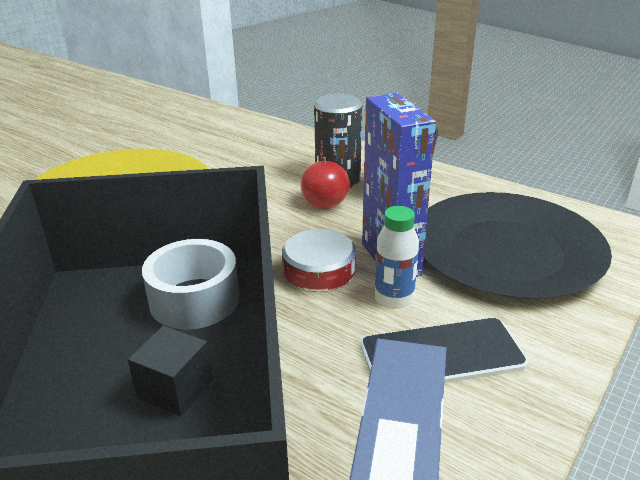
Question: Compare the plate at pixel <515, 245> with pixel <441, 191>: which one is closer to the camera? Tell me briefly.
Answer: the plate at pixel <515, 245>

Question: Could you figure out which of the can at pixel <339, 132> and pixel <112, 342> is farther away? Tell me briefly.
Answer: The can at pixel <339, 132> lies farther out.

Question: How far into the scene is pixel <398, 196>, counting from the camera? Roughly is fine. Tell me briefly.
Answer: Close to 66 centimeters.

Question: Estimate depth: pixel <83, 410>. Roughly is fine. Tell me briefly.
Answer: The depth is 56 centimeters.

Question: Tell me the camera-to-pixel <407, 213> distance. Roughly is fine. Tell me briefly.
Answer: 64 centimeters, roughly.

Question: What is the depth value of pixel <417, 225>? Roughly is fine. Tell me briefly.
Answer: Maybe 69 centimeters.

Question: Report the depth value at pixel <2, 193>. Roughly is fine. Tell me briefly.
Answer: 91 centimeters, roughly.

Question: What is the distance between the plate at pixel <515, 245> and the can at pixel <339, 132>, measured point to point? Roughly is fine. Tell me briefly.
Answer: Best guess: 27 centimeters.

